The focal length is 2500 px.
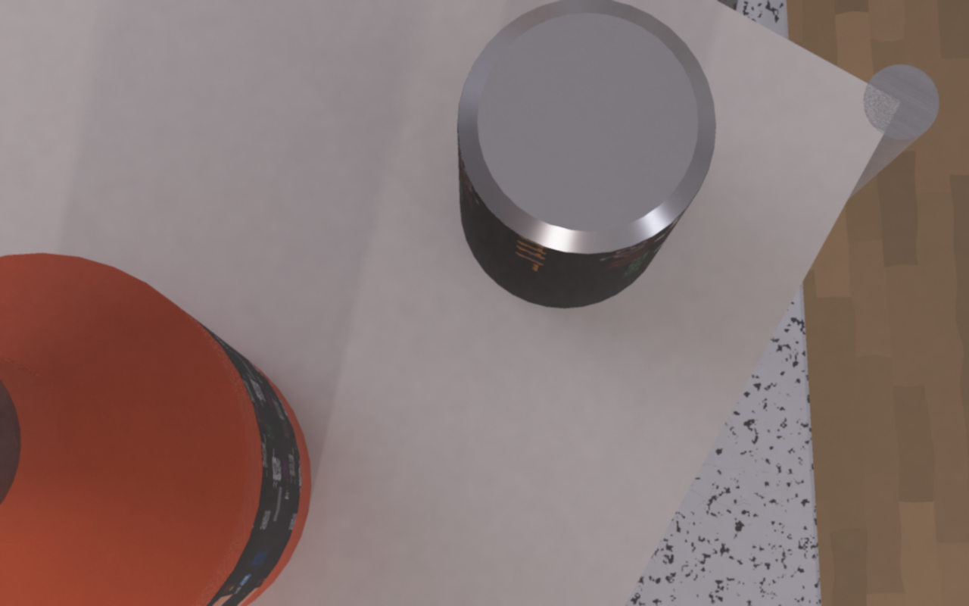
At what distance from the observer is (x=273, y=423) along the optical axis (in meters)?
0.532

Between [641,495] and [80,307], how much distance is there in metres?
0.237

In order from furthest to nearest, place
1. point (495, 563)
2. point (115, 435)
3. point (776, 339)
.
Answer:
point (776, 339) → point (495, 563) → point (115, 435)

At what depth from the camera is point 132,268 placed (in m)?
0.640

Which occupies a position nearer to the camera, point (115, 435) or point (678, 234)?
point (115, 435)

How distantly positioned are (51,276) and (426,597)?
0.216m

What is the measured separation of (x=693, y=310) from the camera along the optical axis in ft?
2.100

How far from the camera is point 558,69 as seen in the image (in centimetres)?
51.0

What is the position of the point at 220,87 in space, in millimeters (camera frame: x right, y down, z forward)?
(-68, -56, 645)

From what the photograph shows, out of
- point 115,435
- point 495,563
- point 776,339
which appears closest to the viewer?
point 115,435

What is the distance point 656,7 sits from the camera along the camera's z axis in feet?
2.124

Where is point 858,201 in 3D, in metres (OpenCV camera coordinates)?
(0.274, -0.075, 1.836)

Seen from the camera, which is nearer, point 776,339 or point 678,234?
point 678,234

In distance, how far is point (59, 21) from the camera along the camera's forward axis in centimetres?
64.6

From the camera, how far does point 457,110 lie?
645 mm

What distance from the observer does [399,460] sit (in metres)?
0.636

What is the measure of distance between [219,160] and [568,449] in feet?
0.382

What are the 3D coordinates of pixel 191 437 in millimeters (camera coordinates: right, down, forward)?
(-51, 23, 433)

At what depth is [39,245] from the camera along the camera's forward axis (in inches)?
25.23

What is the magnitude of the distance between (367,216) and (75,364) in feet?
0.777

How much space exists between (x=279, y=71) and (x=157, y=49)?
0.032m

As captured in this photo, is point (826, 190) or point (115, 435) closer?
point (115, 435)

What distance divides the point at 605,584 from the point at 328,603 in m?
0.070
